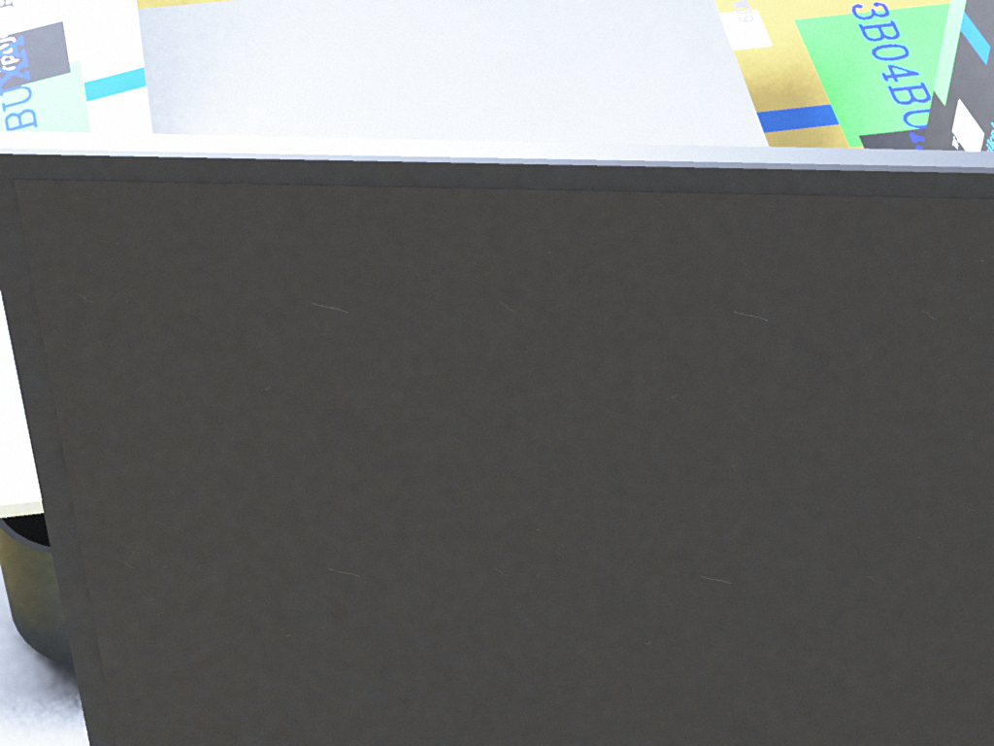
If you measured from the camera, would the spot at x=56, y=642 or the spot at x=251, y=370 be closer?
The spot at x=251, y=370
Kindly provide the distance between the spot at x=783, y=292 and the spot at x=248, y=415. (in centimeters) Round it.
15 cm
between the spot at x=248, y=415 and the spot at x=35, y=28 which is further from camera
The spot at x=35, y=28
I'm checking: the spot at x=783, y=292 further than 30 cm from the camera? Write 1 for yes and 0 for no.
1
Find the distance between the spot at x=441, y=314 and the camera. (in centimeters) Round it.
60 cm
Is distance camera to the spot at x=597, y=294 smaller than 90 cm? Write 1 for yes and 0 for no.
1
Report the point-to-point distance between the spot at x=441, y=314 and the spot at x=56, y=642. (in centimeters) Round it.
46 cm
